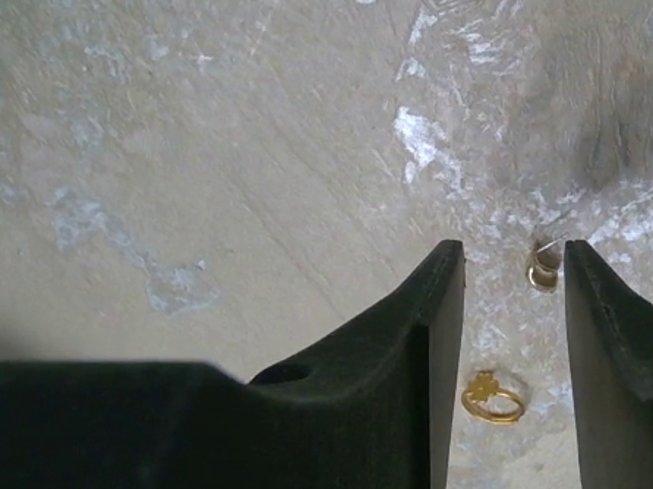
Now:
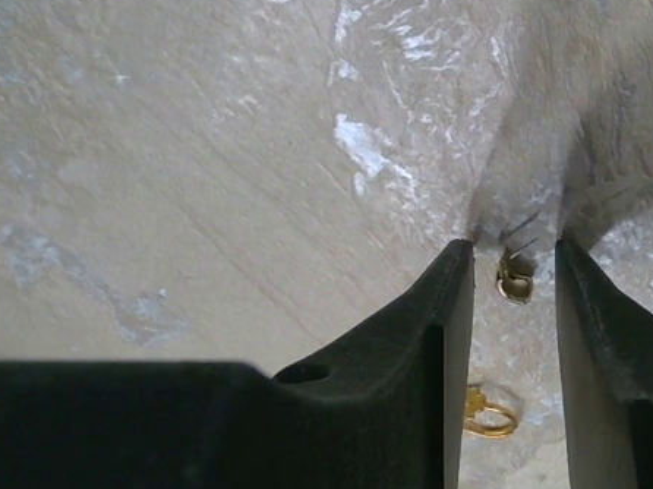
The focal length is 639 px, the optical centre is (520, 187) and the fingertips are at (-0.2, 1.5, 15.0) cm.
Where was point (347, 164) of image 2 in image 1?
[401, 153]
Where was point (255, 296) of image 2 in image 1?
[291, 272]
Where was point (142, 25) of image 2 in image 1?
[233, 13]
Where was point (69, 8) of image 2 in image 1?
out of view
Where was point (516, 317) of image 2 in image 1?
[537, 307]
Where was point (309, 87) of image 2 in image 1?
[378, 80]
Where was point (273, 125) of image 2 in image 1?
[338, 112]
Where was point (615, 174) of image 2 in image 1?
[644, 180]
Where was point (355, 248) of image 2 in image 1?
[395, 232]
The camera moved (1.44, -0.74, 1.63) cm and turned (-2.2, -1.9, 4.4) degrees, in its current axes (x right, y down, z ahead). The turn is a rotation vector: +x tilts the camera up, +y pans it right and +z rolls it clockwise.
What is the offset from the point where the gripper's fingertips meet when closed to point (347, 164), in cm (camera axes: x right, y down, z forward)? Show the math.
Match in image 1: (401, 153)
Lens distortion: small
Without the rotation = (401, 153) rotated by (2.2, 1.9, -4.4) degrees = (419, 137)
Parallax in x = 419 − 347 = 72 px
Pixels from centre = 419 − 520 = -101 px
Depth = (focal length × move right − pixels from centre × move ahead) / parallax = (639 × 1.44 − (-101) × 1.63) / 72 = (920.16 − (-164.63)) / 72 = 1084.79 / 72 = 15.1 cm
Right of the camera = (x − centre x) × depth / focal length = (347 − 520) × 15.1 / 639 = -4.1 cm
Down from the camera = (y − centre y) × depth / focal length = (164 − 187) × 15.1 / 639 = -0.5 cm
From the fingertips = (right, down, depth) − fingertips = (-4.1, -0.5, 15.1) − (-0.2, 1.5, 15.0) = (-3.9, -2.0, 0.1) cm
Between the fingers? no
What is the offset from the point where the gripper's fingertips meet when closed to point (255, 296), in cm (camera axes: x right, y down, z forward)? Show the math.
Match in image 1: (291, 272)
Lens distortion: small
Without the rotation = (291, 272) rotated by (2.2, 1.9, -4.4) degrees = (322, 263)
Parallax in x = 322 − 255 = 67 px
Pixels from centre = 322 − 520 = -198 px
Depth = (focal length × move right − pixels from centre × move ahead) / parallax = (639 × 1.44 − (-198) × 1.63) / 67 = (920.16 − (-322.74)) / 67 = 1242.9 / 67 = 18.6 cm
Right of the camera = (x − centre x) × depth / focal length = (255 − 520) × 18.6 / 639 = -7.7 cm
Down from the camera = (y − centre y) × depth / focal length = (296 − 187) × 18.6 / 639 = 3.2 cm
From the fingertips = (right, down, depth) − fingertips = (-7.7, 3.2, 18.6) − (-0.2, 1.5, 15.0) = (-7.5, 1.7, 3.6) cm
Between the fingers? no
